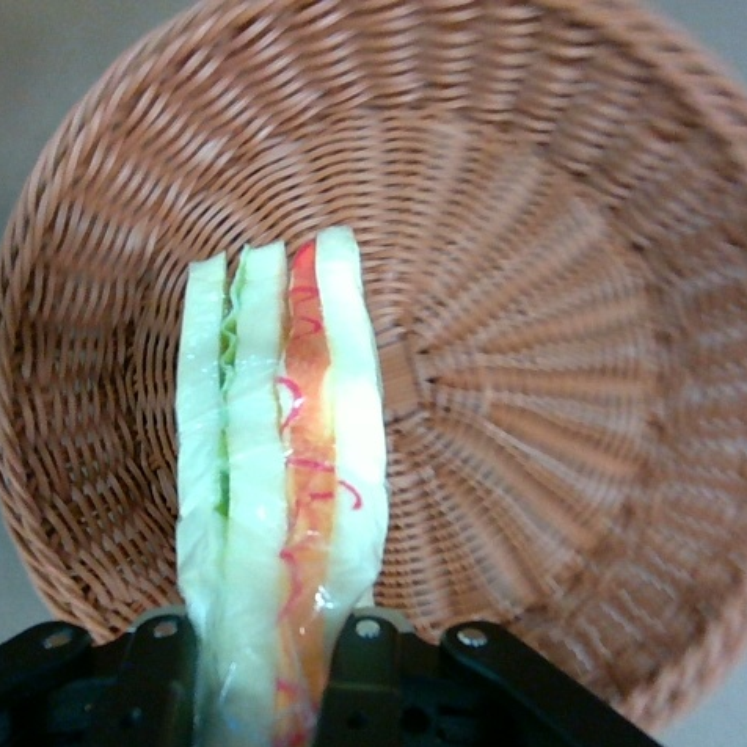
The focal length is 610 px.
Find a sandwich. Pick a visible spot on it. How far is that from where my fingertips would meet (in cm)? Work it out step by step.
Where the fingertips would meet: pixel (282, 579), depth ≈ 16.3 cm
Sandwich: pixel (280, 473), depth ≈ 12.7 cm
Forward = object depth − fingertip depth = 12.7 − 16.3 = -3.6 cm
Right of the fingertips ≈ 0.2 cm
Down from the fingertips ≈ -3.4 cm
Distance = √(forward² + right² + down²) = √((-3.6)² + 0.2² + (-3.4)²) = 5.0 cm
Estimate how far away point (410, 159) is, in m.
0.239
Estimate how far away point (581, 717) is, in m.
0.091
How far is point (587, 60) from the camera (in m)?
0.202
